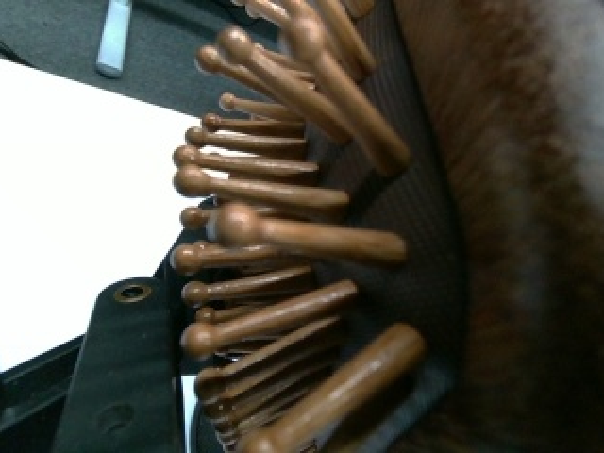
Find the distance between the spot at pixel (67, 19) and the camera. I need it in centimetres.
~123.4 centimetres

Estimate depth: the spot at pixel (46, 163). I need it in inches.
~9.4 inches

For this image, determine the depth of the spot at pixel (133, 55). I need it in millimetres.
~1307 millimetres

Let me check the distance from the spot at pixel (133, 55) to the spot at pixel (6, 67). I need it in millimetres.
~1181 millimetres

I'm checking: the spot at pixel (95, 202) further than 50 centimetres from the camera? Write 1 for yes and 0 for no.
0

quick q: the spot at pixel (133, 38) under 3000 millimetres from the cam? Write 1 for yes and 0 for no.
1

